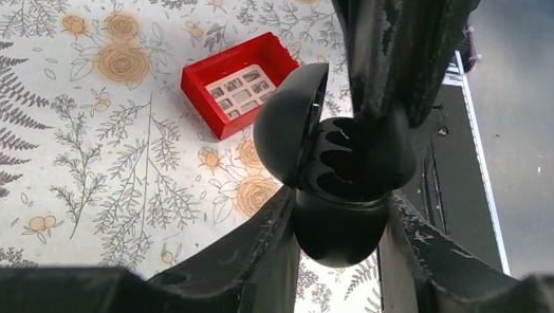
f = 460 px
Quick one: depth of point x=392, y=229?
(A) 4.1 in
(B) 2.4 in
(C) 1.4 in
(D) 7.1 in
(A) 4.1 in
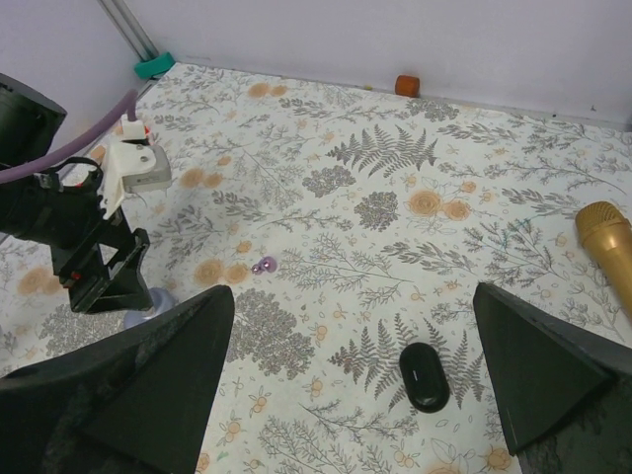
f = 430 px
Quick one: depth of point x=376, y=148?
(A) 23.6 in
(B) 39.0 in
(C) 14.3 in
(A) 23.6 in
